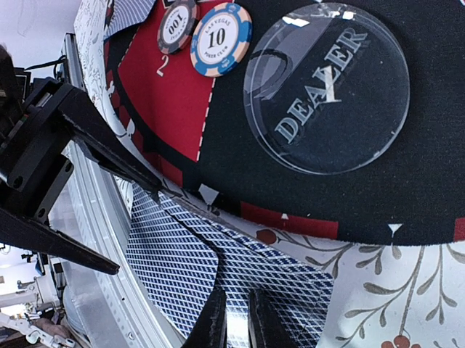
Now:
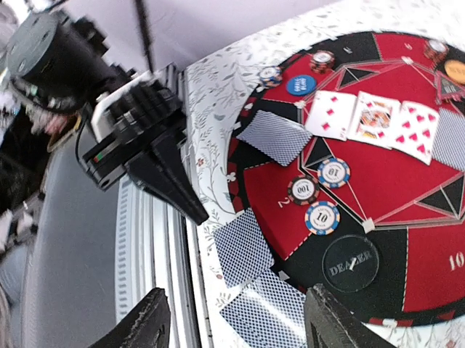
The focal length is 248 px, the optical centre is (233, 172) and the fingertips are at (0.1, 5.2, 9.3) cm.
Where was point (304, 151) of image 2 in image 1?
out of view
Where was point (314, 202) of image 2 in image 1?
[195, 27]
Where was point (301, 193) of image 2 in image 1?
[174, 32]
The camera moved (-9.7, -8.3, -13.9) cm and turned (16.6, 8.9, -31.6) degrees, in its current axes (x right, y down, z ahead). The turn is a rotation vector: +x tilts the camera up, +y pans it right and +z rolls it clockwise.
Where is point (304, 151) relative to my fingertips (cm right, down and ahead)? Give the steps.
Match in image 1: out of view, so can't triangulate
Depth by eye ≈ 31.5 cm
Right of the camera ≈ 9.3 cm
Down from the camera ≈ -2.7 cm
From the fingertips = (right, down, depth) − fingertips = (9.3, -2.7, 31.5) − (0.1, 5.2, 9.3) = (9.2, -7.9, 22.2) cm
Between the fingers? no
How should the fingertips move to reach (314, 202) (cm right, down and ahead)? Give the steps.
Match in image 1: (195, 27)
Lens distortion: too large to triangulate
Depth by eye ≈ 27.6 cm
Right of the camera ≈ 9.3 cm
Down from the camera ≈ 3.5 cm
From the fingertips = (right, down, depth) − fingertips = (9.3, 3.5, 27.6) − (0.1, 5.2, 9.3) = (9.2, -1.7, 18.3) cm
Between the fingers? no
